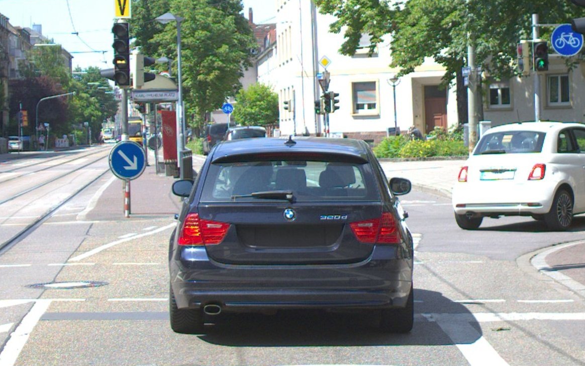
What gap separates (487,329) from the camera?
1300 cm

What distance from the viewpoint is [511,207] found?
23408mm

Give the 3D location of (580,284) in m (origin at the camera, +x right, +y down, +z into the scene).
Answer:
(2.68, 0.94, 16.09)

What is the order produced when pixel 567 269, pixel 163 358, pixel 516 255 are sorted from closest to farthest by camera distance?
pixel 163 358
pixel 567 269
pixel 516 255

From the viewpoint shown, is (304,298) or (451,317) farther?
(451,317)

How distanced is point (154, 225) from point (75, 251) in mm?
5989

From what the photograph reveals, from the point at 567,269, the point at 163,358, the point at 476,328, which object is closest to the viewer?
the point at 163,358

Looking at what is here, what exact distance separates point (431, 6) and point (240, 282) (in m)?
63.7

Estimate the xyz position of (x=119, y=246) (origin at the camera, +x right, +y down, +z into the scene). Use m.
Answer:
(-2.16, 0.79, 21.53)

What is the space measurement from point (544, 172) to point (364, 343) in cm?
1185

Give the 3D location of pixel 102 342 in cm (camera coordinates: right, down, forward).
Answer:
(-133, 111, 1206)

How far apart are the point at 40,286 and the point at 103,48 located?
13.2m

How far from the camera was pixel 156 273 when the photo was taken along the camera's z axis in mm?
17547

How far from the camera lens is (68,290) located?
1578cm

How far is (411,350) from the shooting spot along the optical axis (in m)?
11.7

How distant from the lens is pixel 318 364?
10.9m

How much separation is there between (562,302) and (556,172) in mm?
8446

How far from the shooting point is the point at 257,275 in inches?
445

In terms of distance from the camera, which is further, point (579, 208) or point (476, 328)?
point (579, 208)

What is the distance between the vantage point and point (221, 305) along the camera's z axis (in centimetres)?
1140

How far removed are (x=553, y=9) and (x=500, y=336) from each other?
25102 mm

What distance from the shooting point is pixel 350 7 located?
255 feet
